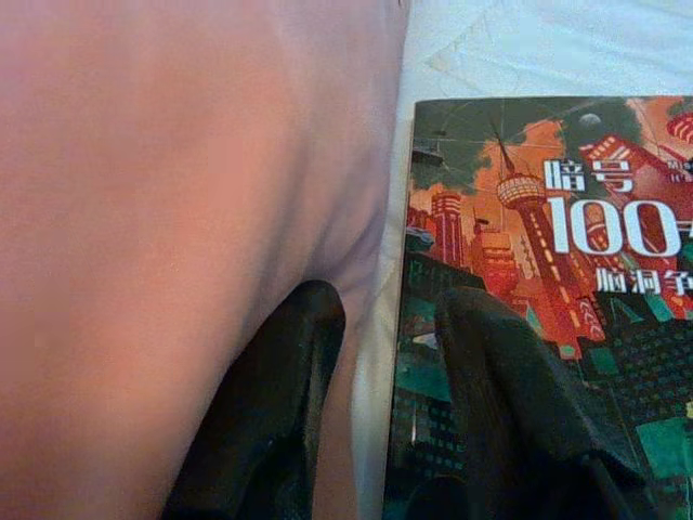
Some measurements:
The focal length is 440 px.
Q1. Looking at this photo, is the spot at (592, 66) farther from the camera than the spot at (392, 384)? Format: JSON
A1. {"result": true}

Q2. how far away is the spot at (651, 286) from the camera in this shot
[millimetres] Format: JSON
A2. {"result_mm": 147}

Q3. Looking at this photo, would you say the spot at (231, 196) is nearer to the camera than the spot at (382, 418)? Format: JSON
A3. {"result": true}

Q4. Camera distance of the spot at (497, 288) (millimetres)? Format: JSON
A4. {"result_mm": 151}

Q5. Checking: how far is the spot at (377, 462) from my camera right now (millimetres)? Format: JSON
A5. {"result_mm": 131}

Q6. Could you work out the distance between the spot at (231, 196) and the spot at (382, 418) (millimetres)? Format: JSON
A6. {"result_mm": 96}

